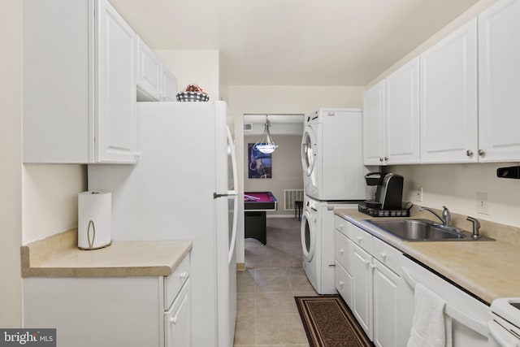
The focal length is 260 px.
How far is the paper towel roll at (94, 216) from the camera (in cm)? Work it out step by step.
Opposite edges: (94, 191), (94, 249)
Real span ≈ 32.9 cm
Span in pixels = 249 - 191 = 58 px
Distance from the camera = focal length · real span / span in pixels = 260 · 32.9 / 58 = 147.5 cm
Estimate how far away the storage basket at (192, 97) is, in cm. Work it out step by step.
Opposite edges: (176, 96), (208, 96)
Real span ≈ 23.7 cm
Span in pixels = 208 - 176 = 32 px
Distance from the camera = focal length · real span / span in pixels = 260 · 23.7 / 32 = 192.6 cm
